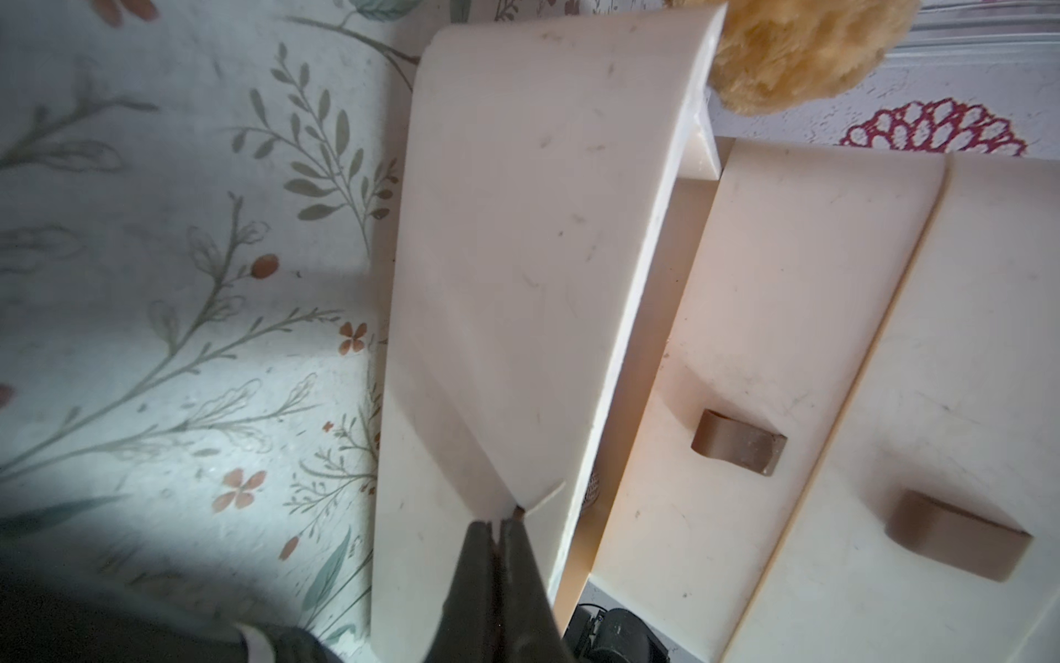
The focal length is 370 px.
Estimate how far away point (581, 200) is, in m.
0.084
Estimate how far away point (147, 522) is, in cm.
9.4
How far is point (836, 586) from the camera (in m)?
0.165
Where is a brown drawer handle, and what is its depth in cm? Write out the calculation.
Location: (730, 440)
Edge pixels: (731, 462), (745, 423)
Span in the image = sqrt((745 - 731)**2 + (462 - 423)**2) = 41 px
True span ~ 2.0 cm
Distance = focal length * true span / span in the image = 370 * 2.0 / 41 = 18.0 cm
